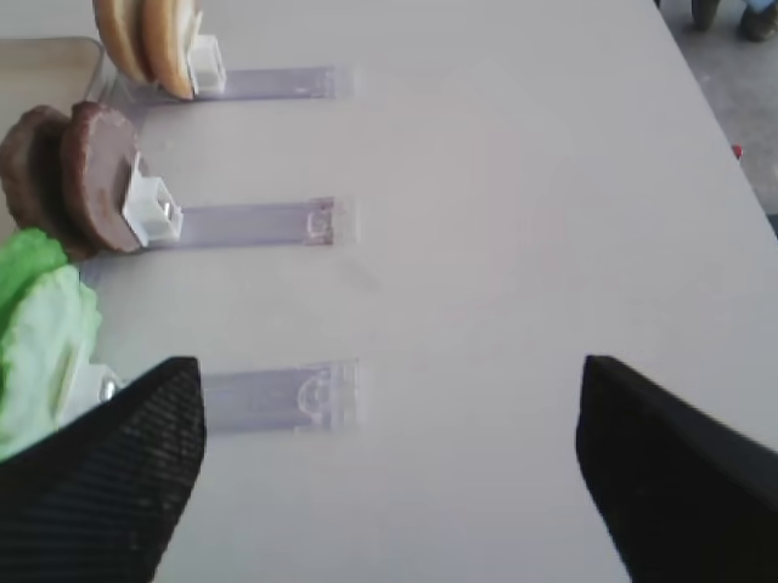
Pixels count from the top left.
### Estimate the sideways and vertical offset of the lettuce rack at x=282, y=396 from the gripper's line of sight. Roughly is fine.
left: 6 cm and down: 12 cm

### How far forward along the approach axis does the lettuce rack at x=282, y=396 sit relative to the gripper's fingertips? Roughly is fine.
approx. 18 cm

